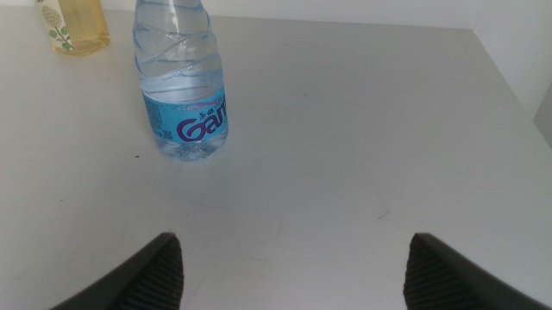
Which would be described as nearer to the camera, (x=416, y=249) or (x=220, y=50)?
(x=416, y=249)

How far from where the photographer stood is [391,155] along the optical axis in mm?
356

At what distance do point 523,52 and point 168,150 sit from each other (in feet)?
1.847

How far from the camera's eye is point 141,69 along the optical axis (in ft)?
0.934

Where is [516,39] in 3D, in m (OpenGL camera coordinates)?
(0.361, 0.174, -0.589)

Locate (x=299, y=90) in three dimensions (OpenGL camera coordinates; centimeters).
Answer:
(2.7, 7.3, -44.3)

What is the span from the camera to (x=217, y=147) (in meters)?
0.348

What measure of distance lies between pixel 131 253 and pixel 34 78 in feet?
0.992

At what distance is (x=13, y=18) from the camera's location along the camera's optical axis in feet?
1.959

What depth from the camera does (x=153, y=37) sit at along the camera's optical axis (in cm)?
27.2

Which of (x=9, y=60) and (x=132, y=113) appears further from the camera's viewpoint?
(x=9, y=60)

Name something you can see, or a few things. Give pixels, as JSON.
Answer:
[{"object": "water bottle", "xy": [182, 82]}]

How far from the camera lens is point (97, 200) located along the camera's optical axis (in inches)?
12.13

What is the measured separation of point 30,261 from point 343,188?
0.233 metres

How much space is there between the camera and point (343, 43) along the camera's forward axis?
543 millimetres

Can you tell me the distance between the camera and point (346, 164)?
345 mm

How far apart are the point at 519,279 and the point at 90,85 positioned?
17.55 inches

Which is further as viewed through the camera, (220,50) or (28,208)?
(220,50)
